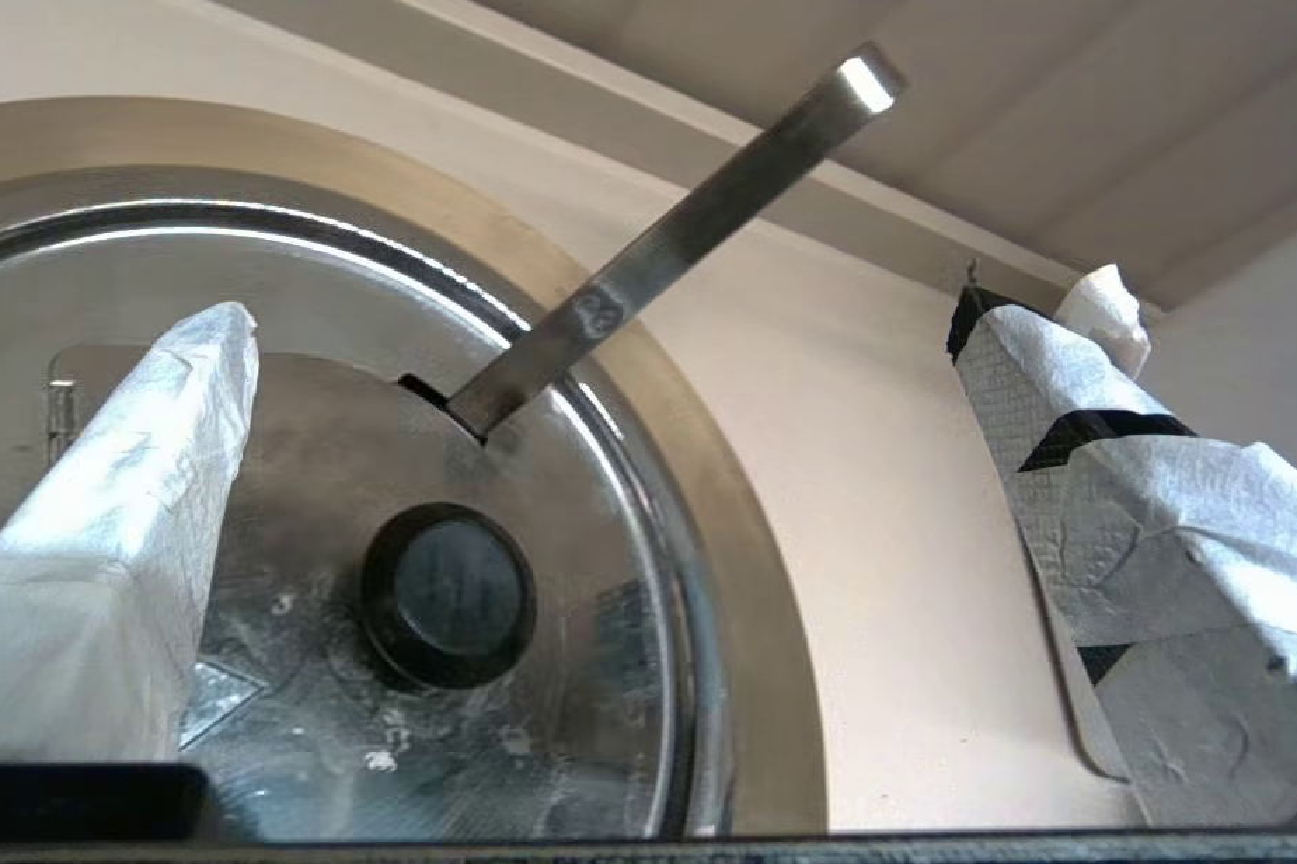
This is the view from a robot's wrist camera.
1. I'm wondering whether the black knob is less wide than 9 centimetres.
yes
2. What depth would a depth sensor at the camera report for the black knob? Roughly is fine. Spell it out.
twenty-one centimetres
